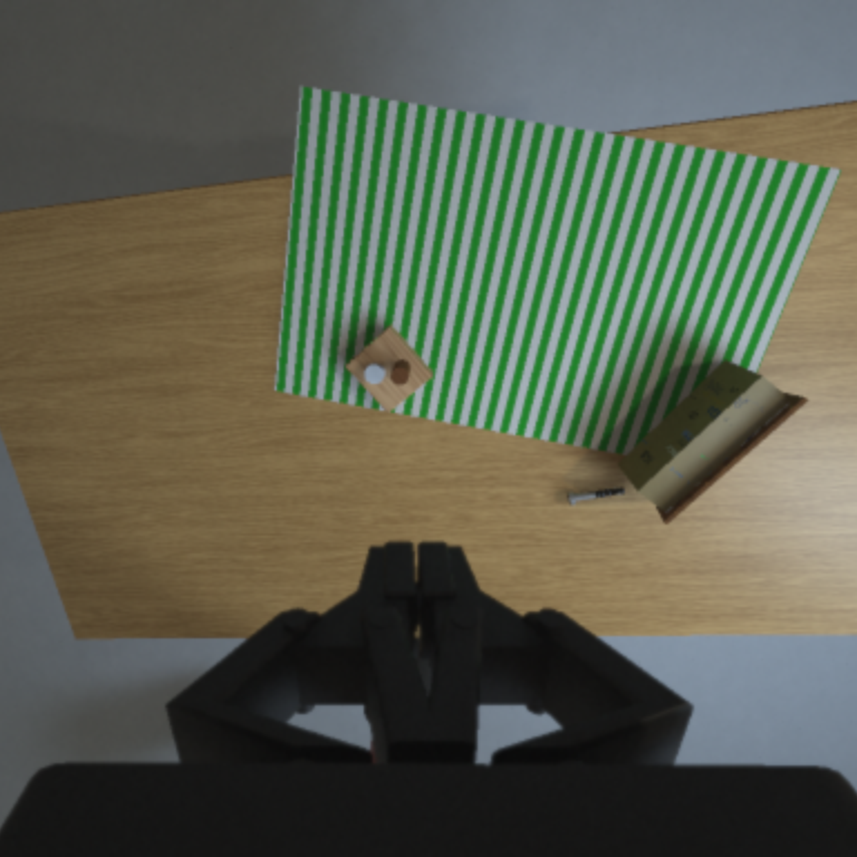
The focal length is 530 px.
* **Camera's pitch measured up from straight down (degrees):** 20
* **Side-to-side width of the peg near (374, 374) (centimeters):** 1.8
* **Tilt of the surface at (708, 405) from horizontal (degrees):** 90
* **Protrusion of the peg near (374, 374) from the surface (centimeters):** 0.8
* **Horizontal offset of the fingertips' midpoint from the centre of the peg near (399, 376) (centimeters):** 5.3
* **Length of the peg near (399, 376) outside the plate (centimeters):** 3.2
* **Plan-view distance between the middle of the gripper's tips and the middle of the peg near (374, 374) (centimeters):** 7.4
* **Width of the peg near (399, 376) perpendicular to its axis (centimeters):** 1.6
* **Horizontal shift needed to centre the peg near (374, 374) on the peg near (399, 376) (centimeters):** 2.6
